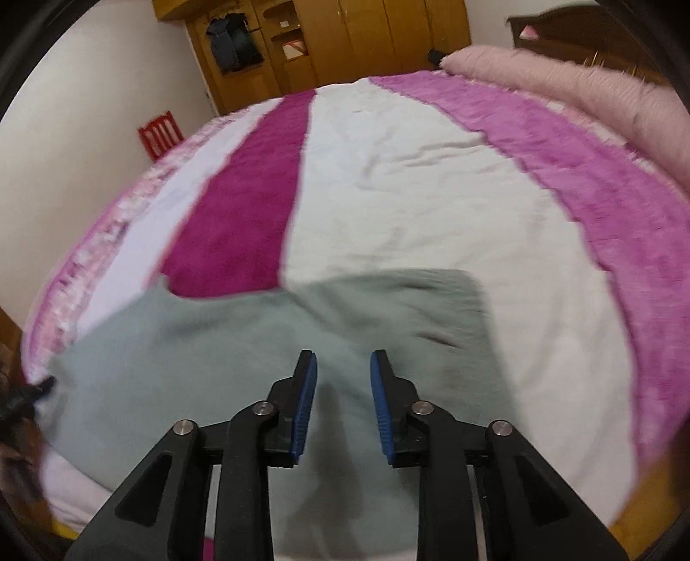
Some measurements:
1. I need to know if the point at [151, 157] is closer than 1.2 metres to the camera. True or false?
False.
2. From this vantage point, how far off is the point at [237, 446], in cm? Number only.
6.0
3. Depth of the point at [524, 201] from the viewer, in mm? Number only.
208
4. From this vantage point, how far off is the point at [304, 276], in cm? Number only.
20.6
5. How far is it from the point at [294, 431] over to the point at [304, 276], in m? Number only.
0.144
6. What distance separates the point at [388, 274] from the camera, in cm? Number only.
17.0
